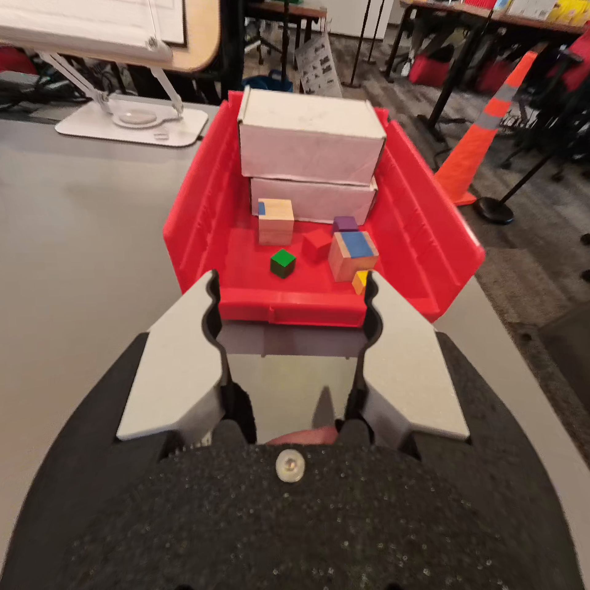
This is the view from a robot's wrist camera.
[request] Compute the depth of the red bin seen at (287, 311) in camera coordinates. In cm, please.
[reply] 19.6 cm
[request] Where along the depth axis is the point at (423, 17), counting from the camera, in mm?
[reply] 3174 mm
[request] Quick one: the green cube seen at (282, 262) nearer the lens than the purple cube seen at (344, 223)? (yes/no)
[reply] yes
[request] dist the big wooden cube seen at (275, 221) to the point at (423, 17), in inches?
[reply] 190.3 in
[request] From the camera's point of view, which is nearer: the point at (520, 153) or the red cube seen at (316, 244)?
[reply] the red cube seen at (316, 244)
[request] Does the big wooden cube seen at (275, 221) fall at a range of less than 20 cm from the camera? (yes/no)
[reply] no
